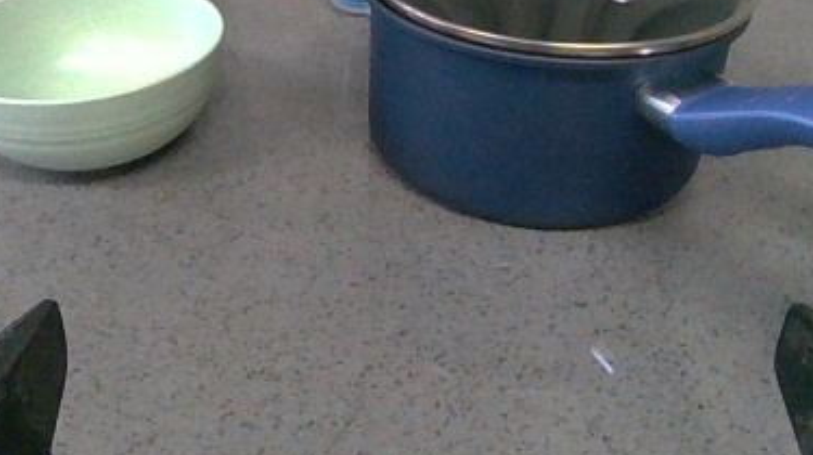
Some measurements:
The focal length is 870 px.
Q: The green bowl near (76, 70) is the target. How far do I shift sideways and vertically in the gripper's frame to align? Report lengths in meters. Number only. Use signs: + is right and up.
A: (-0.145, -0.130)
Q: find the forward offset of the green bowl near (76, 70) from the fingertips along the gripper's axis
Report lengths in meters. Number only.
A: 0.333
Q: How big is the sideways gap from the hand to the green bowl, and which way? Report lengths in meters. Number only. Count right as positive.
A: -0.145
